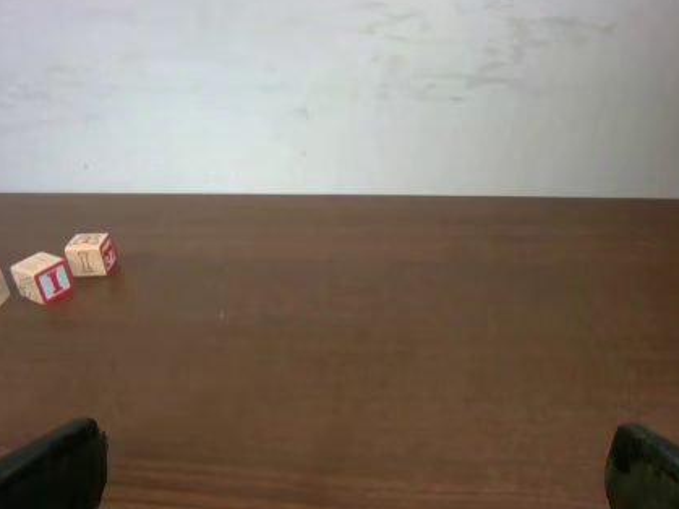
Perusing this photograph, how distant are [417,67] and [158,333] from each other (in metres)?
0.372

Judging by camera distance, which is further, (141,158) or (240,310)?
(141,158)

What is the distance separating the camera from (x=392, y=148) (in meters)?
0.602

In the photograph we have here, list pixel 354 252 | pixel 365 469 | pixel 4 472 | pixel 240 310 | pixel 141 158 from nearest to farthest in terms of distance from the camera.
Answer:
pixel 4 472 < pixel 365 469 < pixel 240 310 < pixel 354 252 < pixel 141 158

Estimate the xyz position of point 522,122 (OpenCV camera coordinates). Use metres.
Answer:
(0.203, -0.146, 0.576)

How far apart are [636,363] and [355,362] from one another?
7.79 inches

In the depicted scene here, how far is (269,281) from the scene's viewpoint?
46.7cm

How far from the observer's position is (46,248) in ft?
1.741

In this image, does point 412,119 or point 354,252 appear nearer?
point 354,252

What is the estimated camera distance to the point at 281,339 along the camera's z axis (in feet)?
1.299

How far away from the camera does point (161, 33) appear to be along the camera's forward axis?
21.84 inches

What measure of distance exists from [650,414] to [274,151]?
0.454 meters

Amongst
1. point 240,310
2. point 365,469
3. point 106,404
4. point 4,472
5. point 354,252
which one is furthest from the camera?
point 354,252

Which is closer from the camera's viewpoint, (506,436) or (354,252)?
(506,436)

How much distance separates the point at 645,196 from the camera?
61.0 cm

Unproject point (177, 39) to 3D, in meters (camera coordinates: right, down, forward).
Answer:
(-0.171, -0.227, 0.558)

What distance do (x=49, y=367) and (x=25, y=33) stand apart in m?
0.390

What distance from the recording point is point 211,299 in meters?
0.446

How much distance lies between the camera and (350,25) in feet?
1.765

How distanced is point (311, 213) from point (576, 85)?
31.5 centimetres

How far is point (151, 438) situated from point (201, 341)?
92 mm

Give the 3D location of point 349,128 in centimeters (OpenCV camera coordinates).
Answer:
(1.1, -14.2, 59.4)

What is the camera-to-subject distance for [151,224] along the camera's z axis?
575 mm
